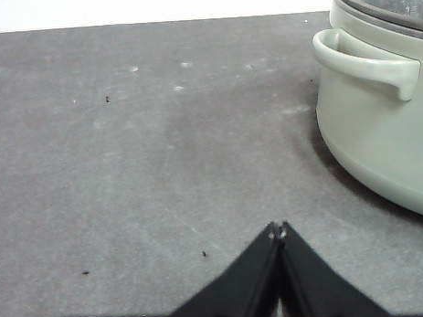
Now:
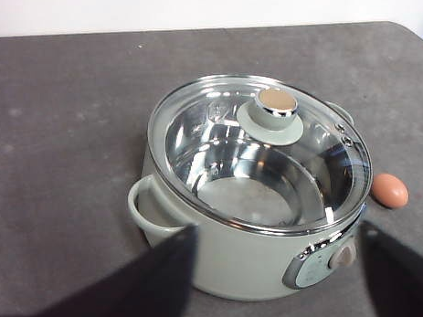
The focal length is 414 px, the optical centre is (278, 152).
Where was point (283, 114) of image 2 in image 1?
out of view
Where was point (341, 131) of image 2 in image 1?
out of view
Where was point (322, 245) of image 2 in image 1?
out of view
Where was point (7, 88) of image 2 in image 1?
[181, 50]
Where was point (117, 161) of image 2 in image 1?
[287, 98]
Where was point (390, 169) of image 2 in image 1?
out of view
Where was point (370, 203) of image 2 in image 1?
out of view
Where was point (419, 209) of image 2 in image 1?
out of view
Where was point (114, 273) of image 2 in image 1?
on the gripper
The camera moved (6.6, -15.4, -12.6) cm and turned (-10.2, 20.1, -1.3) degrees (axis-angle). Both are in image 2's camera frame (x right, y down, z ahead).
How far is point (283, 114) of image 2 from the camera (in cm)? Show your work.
In image 1: out of view, so can't triangulate
Depth ~ 39.0 cm
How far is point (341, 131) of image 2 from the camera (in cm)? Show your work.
In image 1: out of view, so can't triangulate
Depth ~ 50.5 cm
